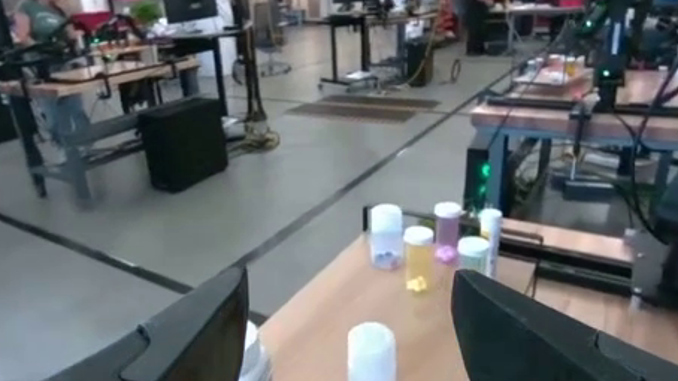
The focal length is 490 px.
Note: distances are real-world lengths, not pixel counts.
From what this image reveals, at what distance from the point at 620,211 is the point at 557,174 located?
0.36 m

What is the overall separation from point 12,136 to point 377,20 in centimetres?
406.9

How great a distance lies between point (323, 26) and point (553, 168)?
14.471 feet

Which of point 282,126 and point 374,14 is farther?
point 374,14

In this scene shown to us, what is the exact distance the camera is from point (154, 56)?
134.75 inches

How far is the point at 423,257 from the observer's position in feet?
1.53

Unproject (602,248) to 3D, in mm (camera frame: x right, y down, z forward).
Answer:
(432, 96, 808)

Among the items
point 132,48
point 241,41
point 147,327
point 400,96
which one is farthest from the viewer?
point 400,96

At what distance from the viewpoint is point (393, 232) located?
1.672 feet

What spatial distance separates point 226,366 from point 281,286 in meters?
2.24

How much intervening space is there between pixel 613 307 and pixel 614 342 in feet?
2.32

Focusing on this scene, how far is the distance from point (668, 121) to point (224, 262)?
1970mm

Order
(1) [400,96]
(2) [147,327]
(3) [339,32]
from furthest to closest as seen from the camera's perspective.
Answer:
(3) [339,32] > (1) [400,96] > (2) [147,327]

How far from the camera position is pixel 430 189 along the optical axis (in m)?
3.30

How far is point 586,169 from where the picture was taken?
2623 millimetres

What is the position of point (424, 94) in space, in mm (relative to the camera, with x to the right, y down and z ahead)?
(999, -1118, 5785)

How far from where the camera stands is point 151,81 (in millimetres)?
3592

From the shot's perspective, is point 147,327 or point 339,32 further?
point 339,32

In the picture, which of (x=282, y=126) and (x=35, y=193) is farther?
(x=282, y=126)

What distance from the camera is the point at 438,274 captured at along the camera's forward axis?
0.51 m

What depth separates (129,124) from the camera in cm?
343.8

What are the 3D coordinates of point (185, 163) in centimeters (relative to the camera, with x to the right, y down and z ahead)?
(-112.3, -19.5, 349.7)

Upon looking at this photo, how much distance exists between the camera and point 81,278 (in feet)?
7.79
